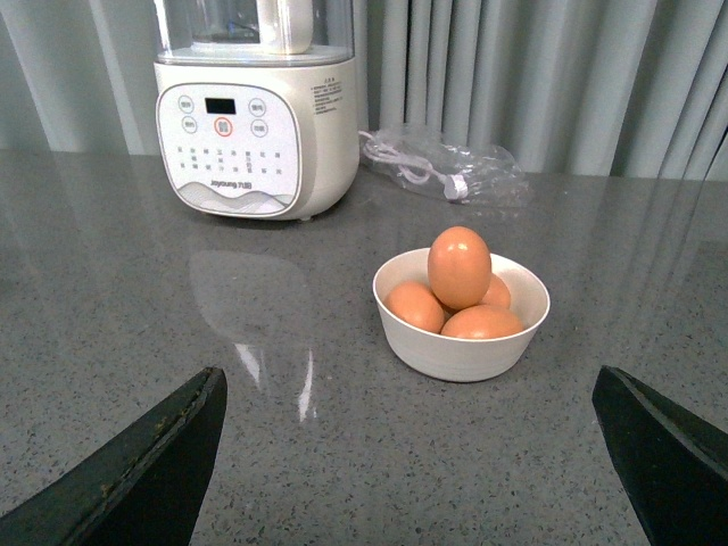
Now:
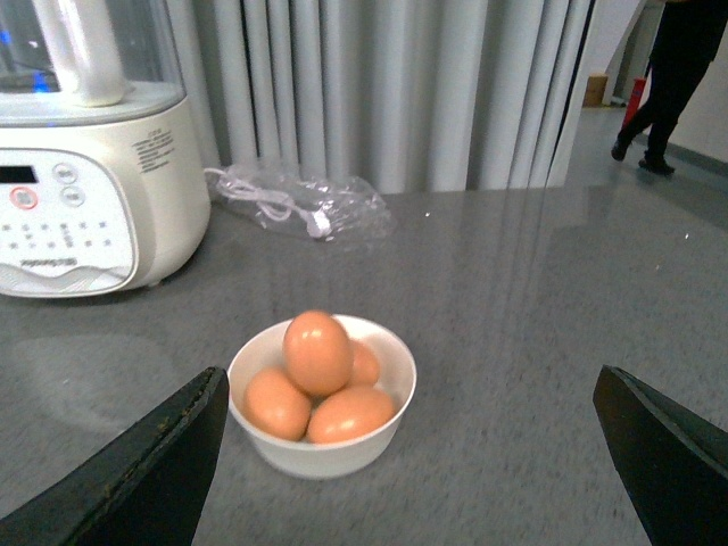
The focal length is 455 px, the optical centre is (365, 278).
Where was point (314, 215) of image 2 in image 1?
[453, 177]
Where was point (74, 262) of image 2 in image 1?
[250, 186]
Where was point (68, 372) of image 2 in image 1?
[237, 272]
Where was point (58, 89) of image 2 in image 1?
[259, 41]
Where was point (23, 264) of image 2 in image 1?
[212, 184]
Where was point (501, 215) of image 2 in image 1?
[647, 201]
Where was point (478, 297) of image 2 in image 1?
[615, 267]
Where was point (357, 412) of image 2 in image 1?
[489, 322]
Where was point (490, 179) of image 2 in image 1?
[639, 168]
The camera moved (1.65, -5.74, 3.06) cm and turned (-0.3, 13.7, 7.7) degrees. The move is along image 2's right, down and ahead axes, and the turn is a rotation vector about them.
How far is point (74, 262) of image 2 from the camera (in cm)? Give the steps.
Same point in image 1: (250, 186)
Lens distortion: small
Without the rotation = (250, 186) rotated by (0.3, -13.7, -7.7) degrees = (111, 200)
Shift in y = 200 - 262 = -62 px
Pixels from centre = 200 - 278 = -78 px
Depth = (focal length * move down - pixels from centre * move ahead) / shift = (455 * (-5.74) - (-78) * 3.06) / (-62) = (-2611.7 - (-238.68)) / (-62) = -2373.02 / (-62) = 38.3 cm
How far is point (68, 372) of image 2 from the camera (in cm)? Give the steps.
Same point in image 1: (237, 272)
Lens distortion: small
Without the rotation = (237, 272) rotated by (0.3, -13.7, -7.7) degrees = (109, 296)
Shift in y = 296 - 372 = -76 px
Pixels from centre = 296 - 278 = 18 px
Depth = (focal length * move down - pixels from centre * move ahead) / shift = (455 * (-5.74) - 18 * 3.06) / (-76) = (-2611.7 - 55.08) / (-76) = -2666.78 / (-76) = 35.1 cm
